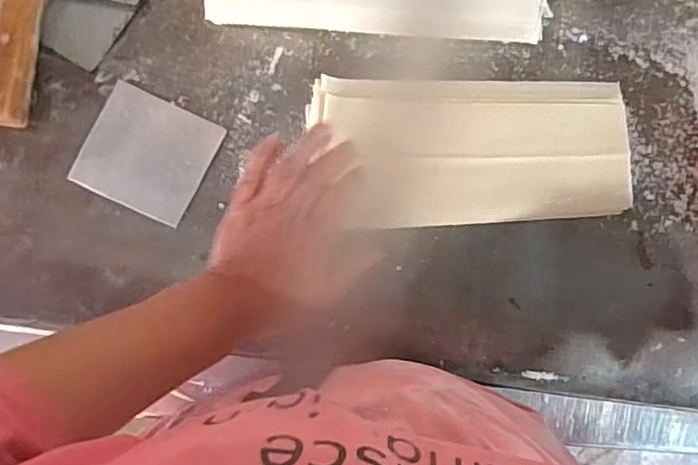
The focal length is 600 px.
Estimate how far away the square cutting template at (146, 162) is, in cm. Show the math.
Edges: (91, 127), (201, 182)
True size ≈ 9.5 cm
Size in the image = sqrt((201 - 91)^2 + (182 - 127)^2) = 123 px
Distance from the camera = focal length * true size / size in the image = 600 * 9.5 / 123 = 46.3 cm
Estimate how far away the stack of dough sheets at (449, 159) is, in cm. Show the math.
Edges: (306, 125), (629, 136)
True size ≈ 26.3 cm
Size in the image = sqrt((629 - 306)^2 + (136 - 125)^2) = 323 px
Distance from the camera = focal length * true size / size in the image = 600 * 26.3 / 323 = 48.9 cm
